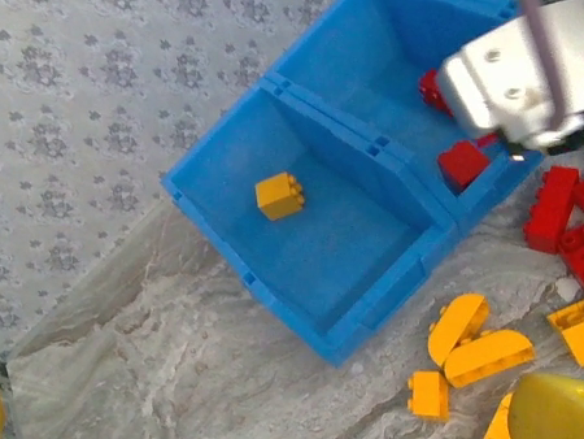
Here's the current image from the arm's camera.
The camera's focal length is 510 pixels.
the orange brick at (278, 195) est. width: 5.3 centimetres
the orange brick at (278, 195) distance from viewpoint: 53.8 centimetres
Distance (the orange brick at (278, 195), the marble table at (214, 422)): 23.5 centimetres
